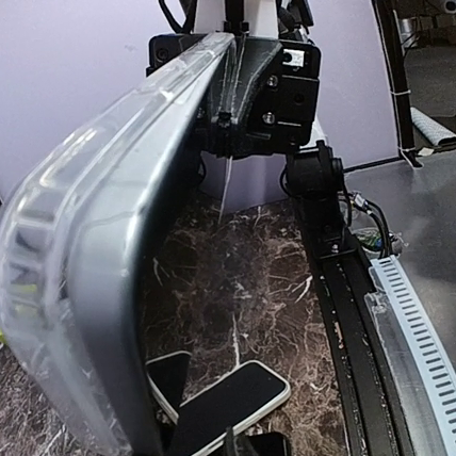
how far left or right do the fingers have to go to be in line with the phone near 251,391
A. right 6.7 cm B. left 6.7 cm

A.

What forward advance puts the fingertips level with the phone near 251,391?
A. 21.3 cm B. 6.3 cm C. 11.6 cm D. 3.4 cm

A.

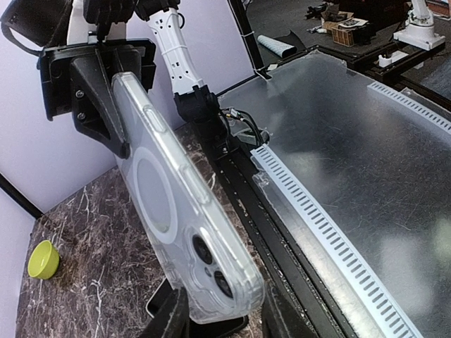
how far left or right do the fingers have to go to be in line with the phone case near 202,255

Left 1.0 cm

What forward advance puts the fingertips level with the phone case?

1.1 cm

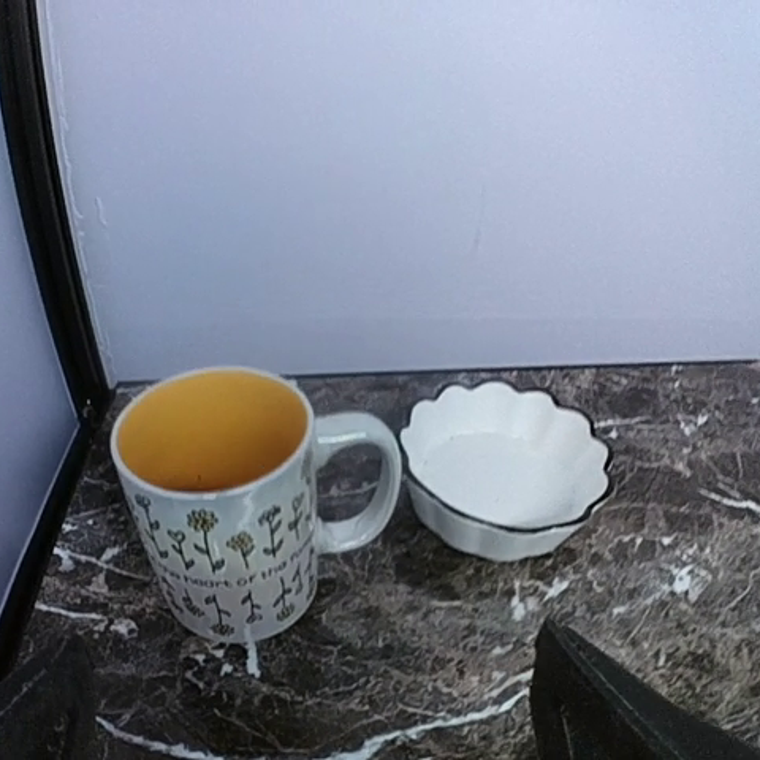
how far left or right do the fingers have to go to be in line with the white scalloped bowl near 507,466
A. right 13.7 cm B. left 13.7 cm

A.

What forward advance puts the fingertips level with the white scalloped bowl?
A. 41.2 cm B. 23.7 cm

B.

